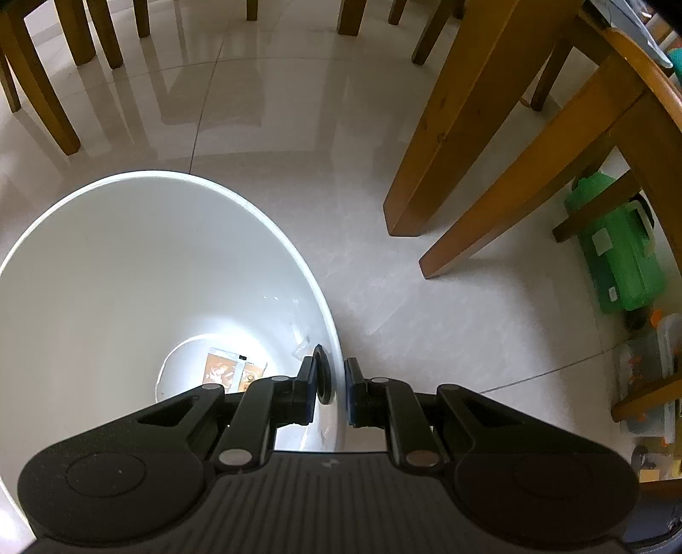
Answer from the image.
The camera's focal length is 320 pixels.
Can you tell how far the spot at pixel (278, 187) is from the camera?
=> 451 millimetres
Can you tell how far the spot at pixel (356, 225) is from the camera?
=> 453 millimetres
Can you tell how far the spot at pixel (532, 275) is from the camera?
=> 495 millimetres
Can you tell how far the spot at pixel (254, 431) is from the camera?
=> 62 millimetres
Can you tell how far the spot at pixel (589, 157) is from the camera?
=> 179 millimetres
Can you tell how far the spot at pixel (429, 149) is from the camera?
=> 322 millimetres
